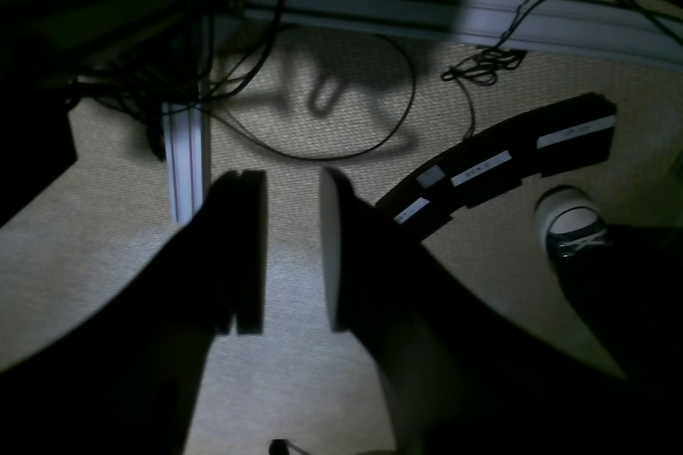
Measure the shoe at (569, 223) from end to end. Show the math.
True size ~ 12.8 cm
Edges: (560, 187), (578, 254)
Size in the image = sqrt((578 - 560)**2 + (254 - 187)**2) = 69 px
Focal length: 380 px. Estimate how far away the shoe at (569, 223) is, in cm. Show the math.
Depth = focal length * true size / size in the image = 380 * 12.8 / 69 = 70.5 cm
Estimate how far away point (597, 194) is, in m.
0.75
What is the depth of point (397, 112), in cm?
68.8
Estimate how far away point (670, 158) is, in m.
0.70
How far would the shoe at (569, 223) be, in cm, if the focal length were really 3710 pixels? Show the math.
Depth = focal length * true size / size in the image = 3710 * 12.8 / 69 = 688.2 cm
